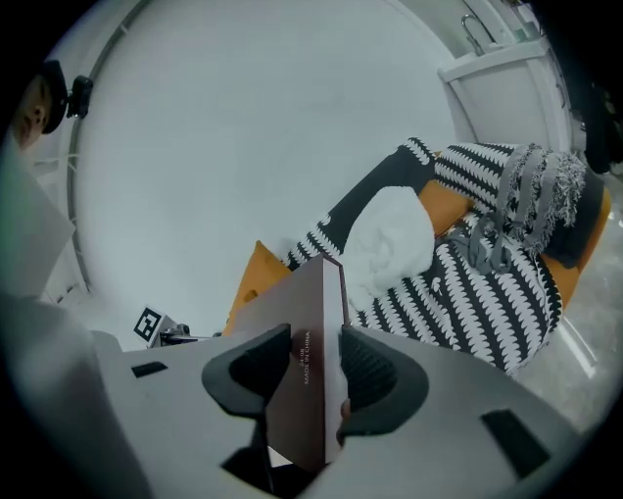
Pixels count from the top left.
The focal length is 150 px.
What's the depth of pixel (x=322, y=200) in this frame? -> 0.632 m
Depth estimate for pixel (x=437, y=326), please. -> 0.276 m
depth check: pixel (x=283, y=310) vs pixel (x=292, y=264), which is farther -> pixel (x=292, y=264)
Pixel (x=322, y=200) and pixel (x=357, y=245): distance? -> 0.250 m
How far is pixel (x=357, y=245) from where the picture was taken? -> 0.552 m
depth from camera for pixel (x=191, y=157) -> 0.505 m
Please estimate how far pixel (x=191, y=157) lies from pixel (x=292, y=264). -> 0.689 m
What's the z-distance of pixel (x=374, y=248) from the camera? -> 0.510 m
